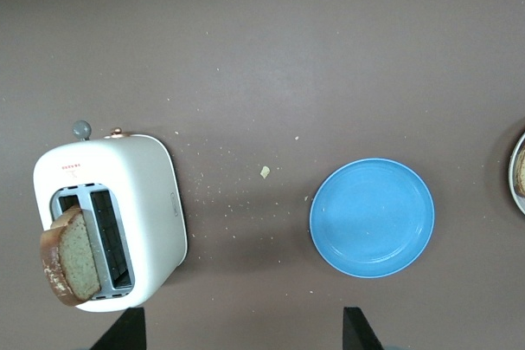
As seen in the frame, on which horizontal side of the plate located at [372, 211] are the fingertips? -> left
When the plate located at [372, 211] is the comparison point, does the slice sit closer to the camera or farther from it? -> closer
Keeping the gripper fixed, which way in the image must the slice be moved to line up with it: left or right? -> right
